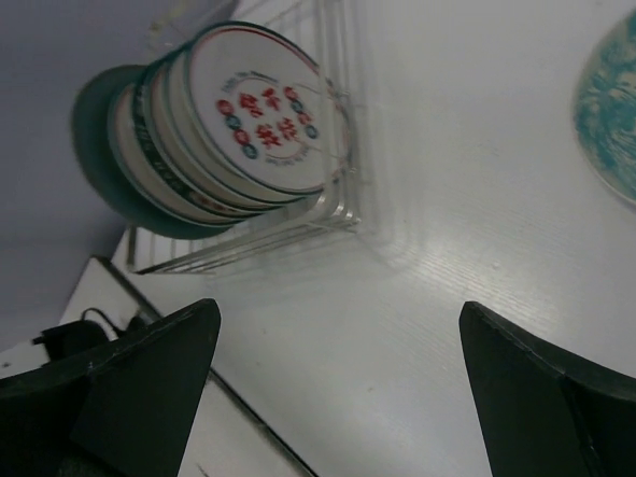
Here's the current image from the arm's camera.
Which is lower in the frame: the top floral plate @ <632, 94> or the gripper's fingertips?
The gripper's fingertips are lower in the frame.

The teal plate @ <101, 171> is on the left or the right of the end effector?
Hmm, left.

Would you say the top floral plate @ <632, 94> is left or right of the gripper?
Going by the photo, right.

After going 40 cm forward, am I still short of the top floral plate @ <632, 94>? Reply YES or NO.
NO.

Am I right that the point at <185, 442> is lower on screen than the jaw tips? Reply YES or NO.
YES.

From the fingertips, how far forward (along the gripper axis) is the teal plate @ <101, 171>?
0.260 m from the fingertips.

